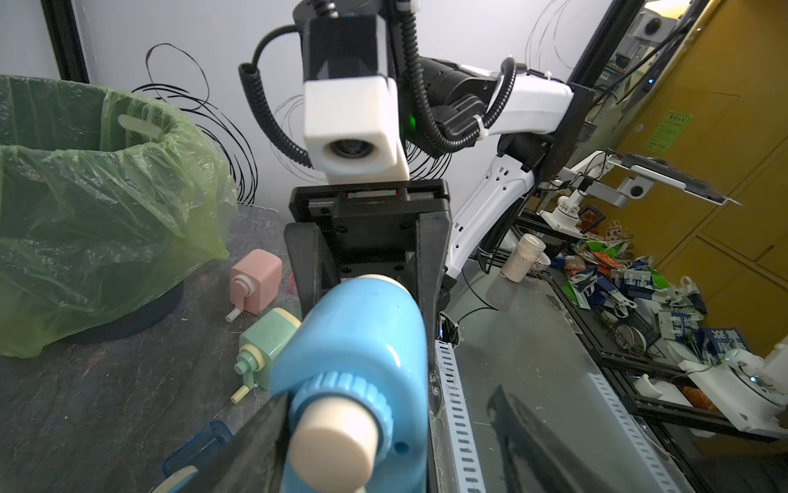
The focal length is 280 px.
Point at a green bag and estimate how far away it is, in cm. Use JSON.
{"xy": [119, 209], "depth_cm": 24.8}
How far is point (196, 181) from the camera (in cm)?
31.1
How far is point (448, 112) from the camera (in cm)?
23.2
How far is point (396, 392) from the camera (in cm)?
9.1
